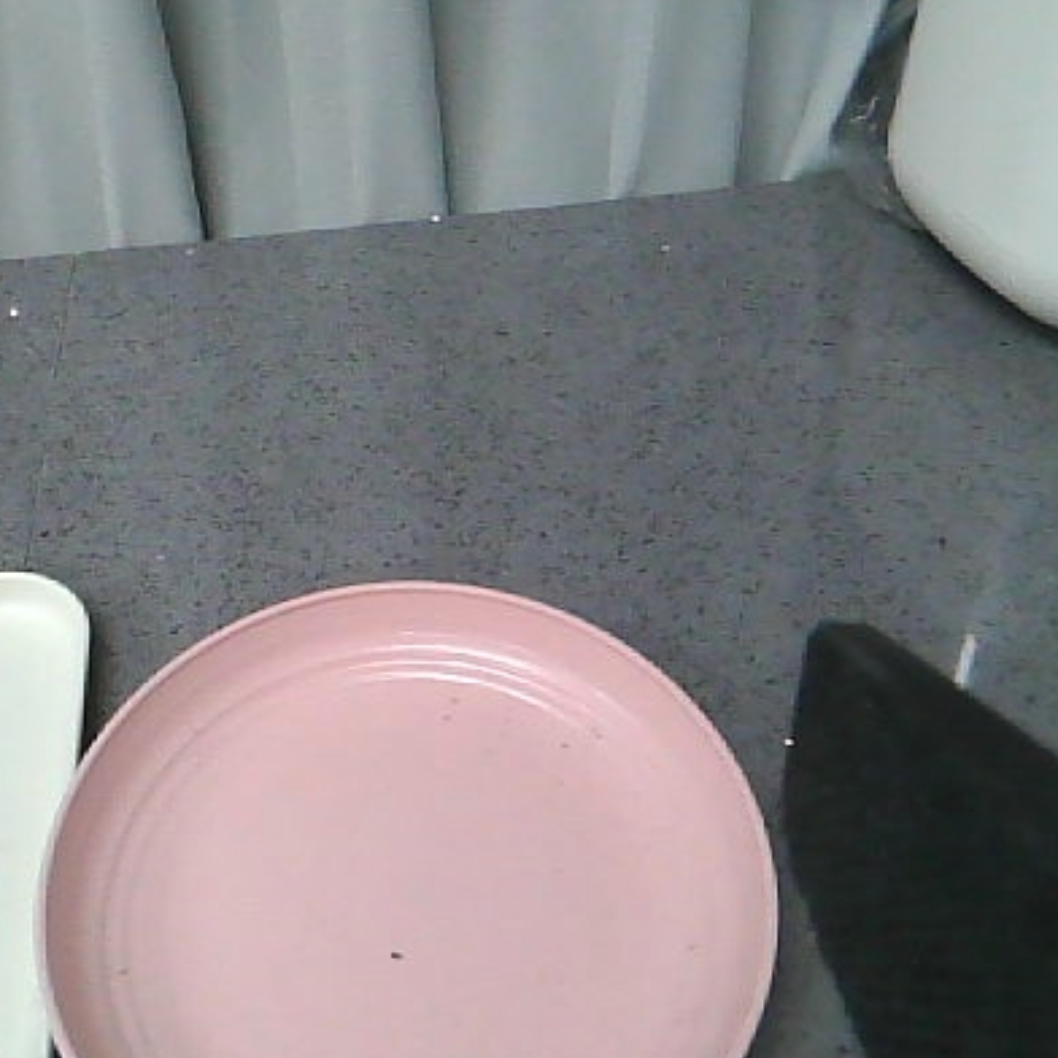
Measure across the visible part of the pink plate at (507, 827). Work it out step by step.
True size ~ 19.7 cm
Edge pixels: (58, 827), (762, 827)
Size in pixels = 762 - 58 = 704 px
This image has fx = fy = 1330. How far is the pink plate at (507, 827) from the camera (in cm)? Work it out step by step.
Distance = focal length * true size / size in pixels = 1330 * 19.7 / 704 = 37.2 cm
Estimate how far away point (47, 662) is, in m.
0.458
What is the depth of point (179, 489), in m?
0.540
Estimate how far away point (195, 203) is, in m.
0.692
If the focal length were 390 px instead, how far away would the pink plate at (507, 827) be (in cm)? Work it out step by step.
Distance = focal length * true size / size in pixels = 390 * 19.7 / 704 = 10.9 cm
